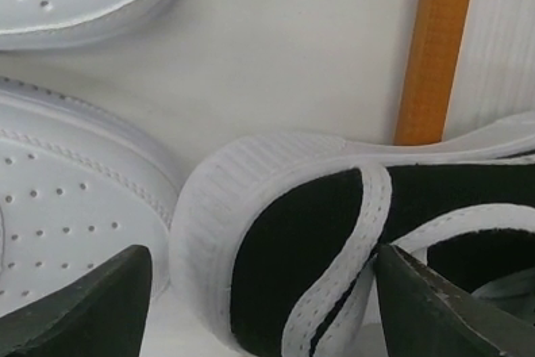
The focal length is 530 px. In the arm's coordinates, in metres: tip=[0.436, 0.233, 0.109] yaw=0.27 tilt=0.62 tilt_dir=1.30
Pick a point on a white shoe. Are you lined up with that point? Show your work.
White shoe: at (0, 188)
Where the gripper would land if lowered straight down: (262, 258)
Gap right in the picture ≈ -0.067 m
Gap up in the picture ≈ 0.018 m
Picture right, in the arm's axes = (cos(yaw), sin(yaw)) = (cos(0.27), sin(0.27)) = (0.964, 0.267)
Picture up, in the arm's axes = (-sin(yaw), cos(yaw)) = (-0.267, 0.964)
Move = gap right * picture right + gap up * picture up = -0.067 * (0.964, 0.267) + 0.018 * (-0.267, 0.964) = (-0.069, -0.001) m
Goal = tip + move = (0.436, 0.233) + (-0.069, -0.001) = (0.367, 0.232) m
Length of the move = sqrt((-0.069)^2 + (-0.001)^2) = 0.069 m
Lined up (within 0.02 m)? 0.069 >= 0.02, so no
